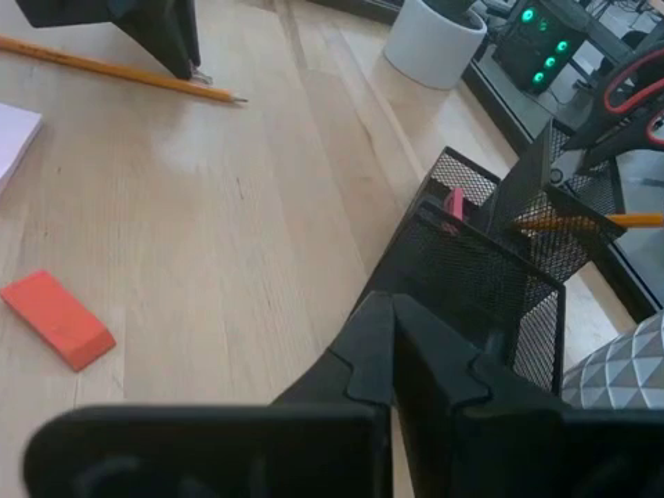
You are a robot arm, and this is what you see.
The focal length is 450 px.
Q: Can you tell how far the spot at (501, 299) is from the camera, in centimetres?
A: 29.0 cm
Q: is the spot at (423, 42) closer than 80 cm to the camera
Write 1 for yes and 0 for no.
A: 1
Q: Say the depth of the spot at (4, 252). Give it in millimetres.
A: 215 mm
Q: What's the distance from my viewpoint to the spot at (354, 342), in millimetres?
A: 78 mm
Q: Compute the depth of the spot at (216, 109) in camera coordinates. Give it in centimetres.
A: 34.4 cm
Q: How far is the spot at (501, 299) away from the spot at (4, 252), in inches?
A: 10.9 in
